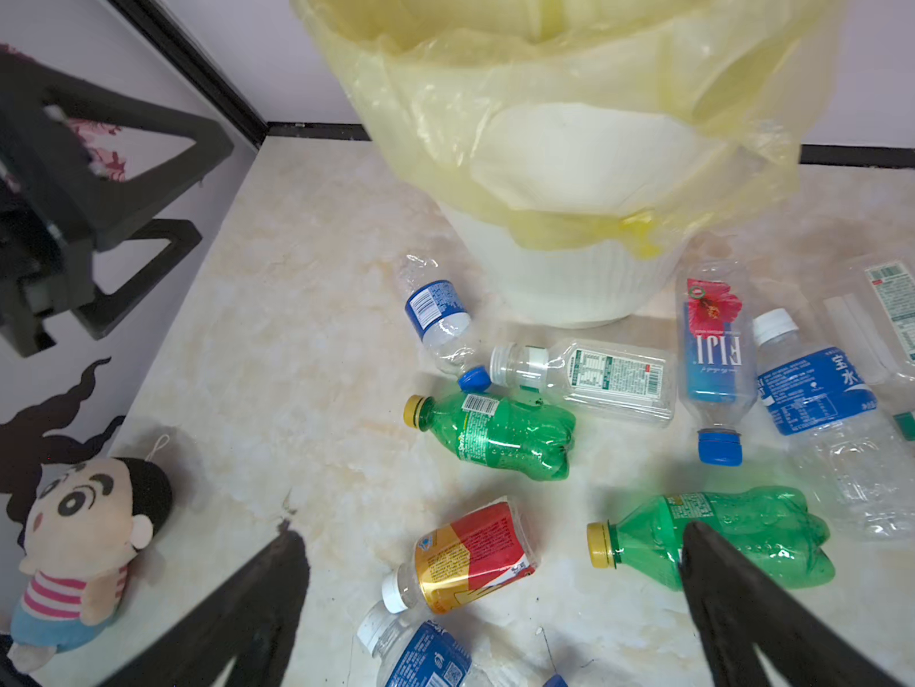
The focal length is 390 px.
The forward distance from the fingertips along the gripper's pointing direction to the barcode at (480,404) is 8.5 inches.
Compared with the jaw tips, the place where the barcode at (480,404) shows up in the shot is higher.
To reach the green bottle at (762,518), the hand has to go right.
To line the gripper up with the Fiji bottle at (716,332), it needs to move 7.4 inches right.
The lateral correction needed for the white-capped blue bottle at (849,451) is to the right.
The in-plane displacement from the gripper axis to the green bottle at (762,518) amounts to 7.6 inches right and 5.9 inches down.
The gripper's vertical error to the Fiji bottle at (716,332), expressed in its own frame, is 2.4 inches down.
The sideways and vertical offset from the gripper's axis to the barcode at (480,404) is 0.3 inches left and 4.9 inches down.
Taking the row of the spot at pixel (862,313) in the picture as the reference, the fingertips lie below it.
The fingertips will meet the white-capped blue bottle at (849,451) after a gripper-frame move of 10.0 inches right, 4.2 inches down and 5.5 inches forward.
